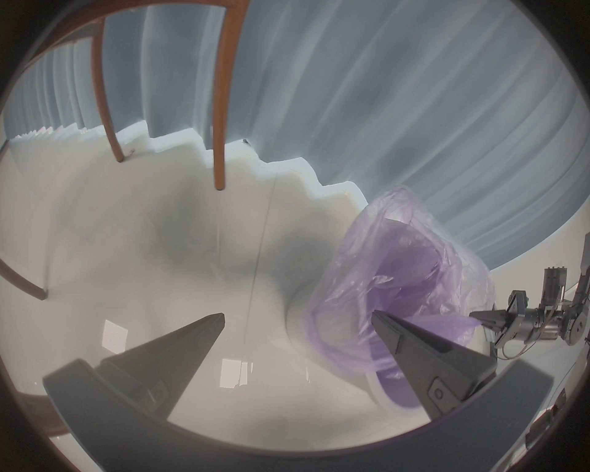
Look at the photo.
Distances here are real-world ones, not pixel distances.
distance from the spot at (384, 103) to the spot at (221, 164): 40 cm
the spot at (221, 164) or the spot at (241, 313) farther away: The spot at (221, 164)
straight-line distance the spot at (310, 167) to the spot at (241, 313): 48 cm
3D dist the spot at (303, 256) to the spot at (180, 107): 56 cm
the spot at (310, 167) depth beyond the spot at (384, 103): 27 cm
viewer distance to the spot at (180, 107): 32 cm
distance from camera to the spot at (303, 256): 40 cm
